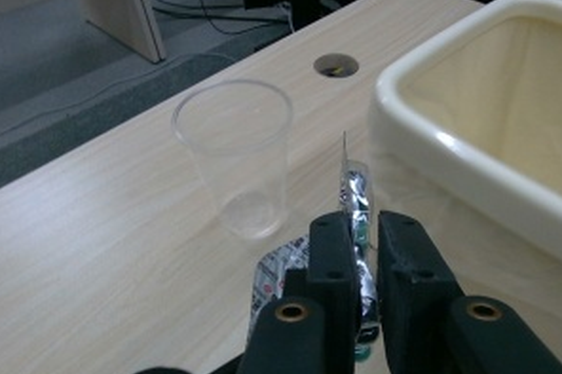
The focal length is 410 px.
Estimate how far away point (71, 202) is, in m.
0.322
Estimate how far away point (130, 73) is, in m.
1.587
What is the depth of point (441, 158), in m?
0.143
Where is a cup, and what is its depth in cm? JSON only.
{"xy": [230, 120], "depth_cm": 28.1}
